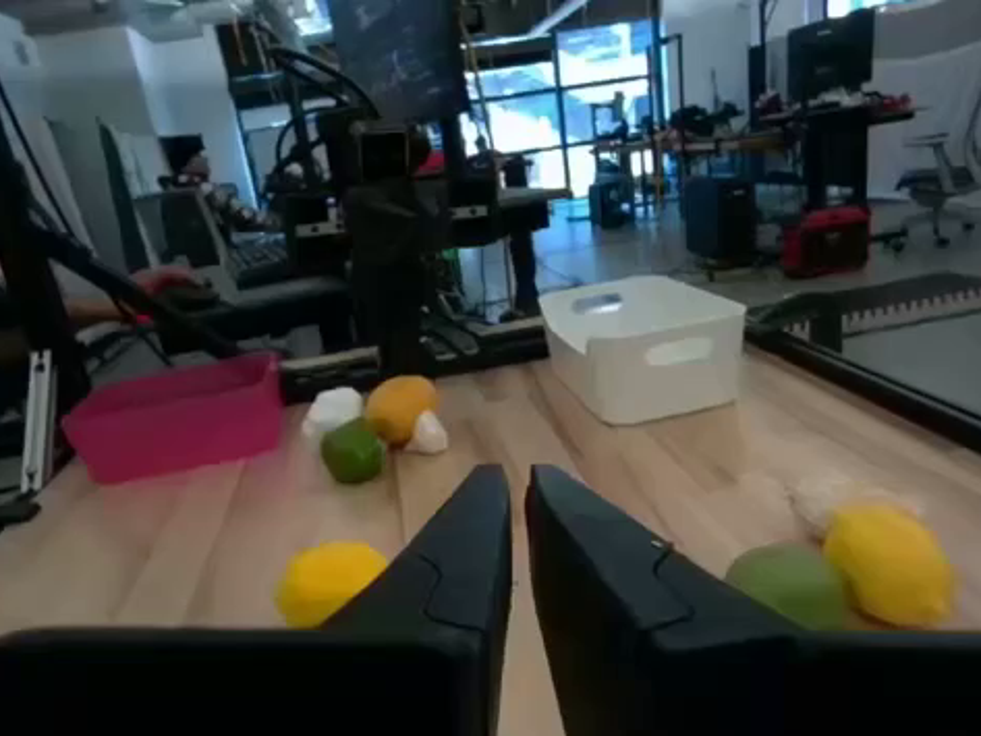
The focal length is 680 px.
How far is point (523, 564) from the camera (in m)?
0.410
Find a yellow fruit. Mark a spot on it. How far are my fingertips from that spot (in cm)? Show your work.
Where the fingertips would meet: pixel (525, 492), depth ≈ 10.9 cm
Yellow fruit: pixel (334, 569), depth ≈ 35.7 cm
Forward = object depth - fingertip depth = 35.7 - 10.9 = 24.8 cm
Right of the fingertips ≈ -7.7 cm
Down from the fingertips ≈ 8.3 cm
Total distance = sqrt(forward^2 + right^2 + down^2) = sqrt(24.8^2 + (-7.7)^2 + 8.3^2) = 27.3 cm
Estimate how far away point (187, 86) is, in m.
4.785
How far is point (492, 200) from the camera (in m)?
0.610
